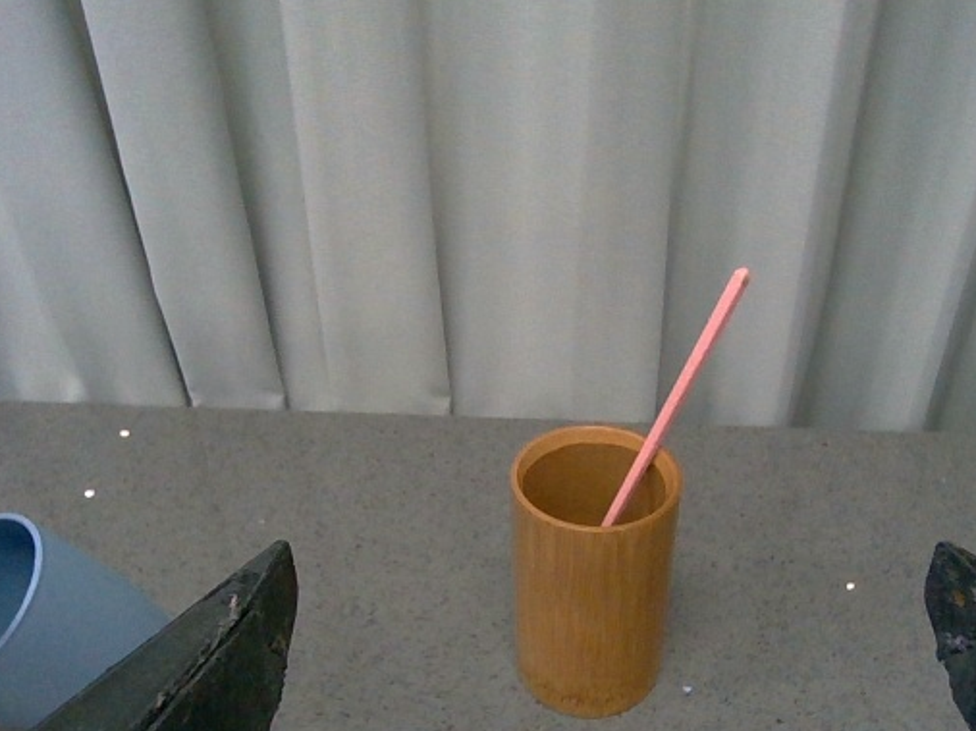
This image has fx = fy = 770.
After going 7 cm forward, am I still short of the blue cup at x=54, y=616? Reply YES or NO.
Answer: YES
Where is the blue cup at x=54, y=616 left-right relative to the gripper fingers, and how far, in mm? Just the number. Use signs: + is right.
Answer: -196
